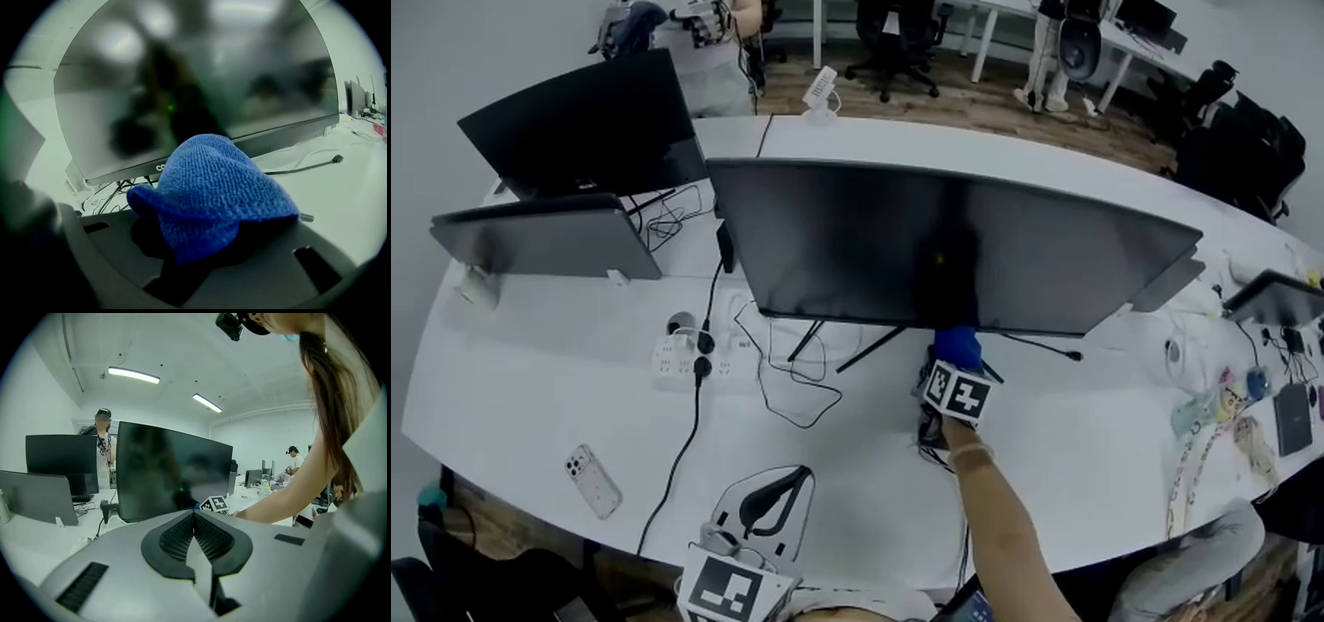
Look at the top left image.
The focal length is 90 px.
Give the depth of the surface at (281, 155) relative to the camera. In cm, please.
19.8 cm
